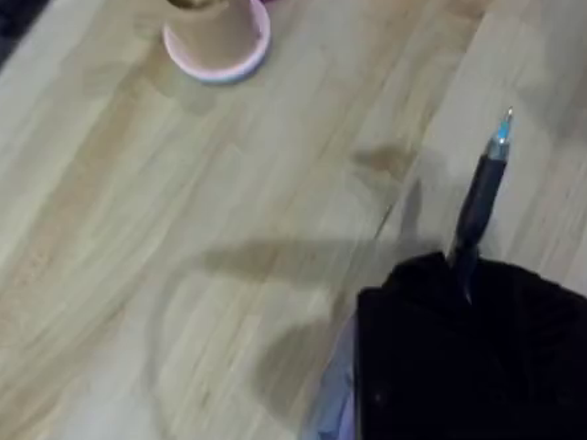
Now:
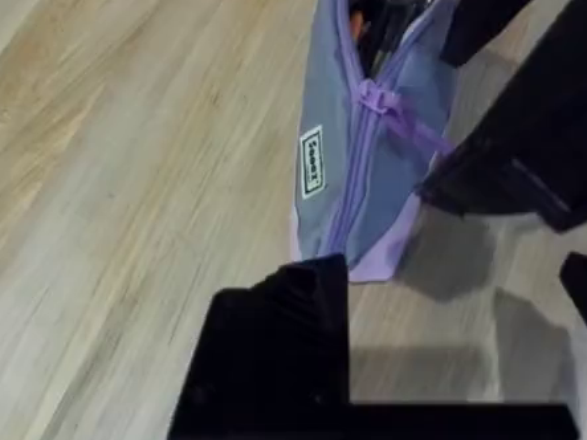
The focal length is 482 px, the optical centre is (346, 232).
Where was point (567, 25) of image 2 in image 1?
moved
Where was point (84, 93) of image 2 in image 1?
[60, 384]
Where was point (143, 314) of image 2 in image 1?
out of view
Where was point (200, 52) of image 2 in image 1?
[190, 339]
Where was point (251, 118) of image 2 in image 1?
[243, 429]
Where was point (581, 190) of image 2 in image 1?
out of view
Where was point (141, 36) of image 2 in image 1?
[124, 313]
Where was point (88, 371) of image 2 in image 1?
out of view
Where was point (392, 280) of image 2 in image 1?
out of view
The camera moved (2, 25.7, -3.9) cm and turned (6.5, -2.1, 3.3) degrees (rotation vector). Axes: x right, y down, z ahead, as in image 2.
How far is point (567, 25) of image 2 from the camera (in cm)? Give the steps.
Match in image 1: it moved, so can't triangulate
Estimated depth ≈ 13.2 cm
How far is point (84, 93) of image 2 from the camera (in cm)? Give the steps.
Match in image 1: (60, 384)
Lens distortion: small
With the camera's turn undone = (60, 384) rotated by (-6.5, 2.1, -3.3) degrees = (82, 459)
Parallax in y = 459 - 93 = 366 px
Pixels from centre = 459 - 232 = 227 px
Depth = (focal length × move down - pixels from centre × move ahead) / parallax = (482 × 25.7 - 227 × (-3.9)) / 366 = (12387.4 - (-885.3)) / 366 = 13272.7 / 366 = 36.3 cm
